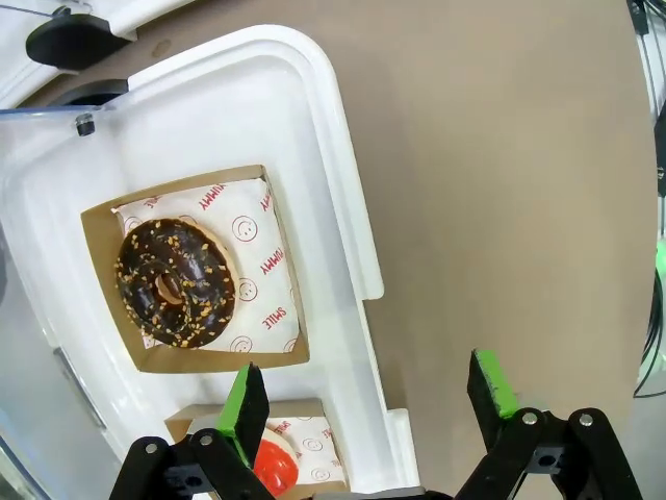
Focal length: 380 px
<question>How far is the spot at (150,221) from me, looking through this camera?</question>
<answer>roughly 23.0cm</answer>
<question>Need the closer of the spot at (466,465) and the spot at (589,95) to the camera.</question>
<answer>the spot at (589,95)</answer>
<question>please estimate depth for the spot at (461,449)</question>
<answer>roughly 30.7cm</answer>
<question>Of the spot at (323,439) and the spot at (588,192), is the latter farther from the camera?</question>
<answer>no</answer>
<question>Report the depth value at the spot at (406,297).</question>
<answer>roughly 26.3cm</answer>
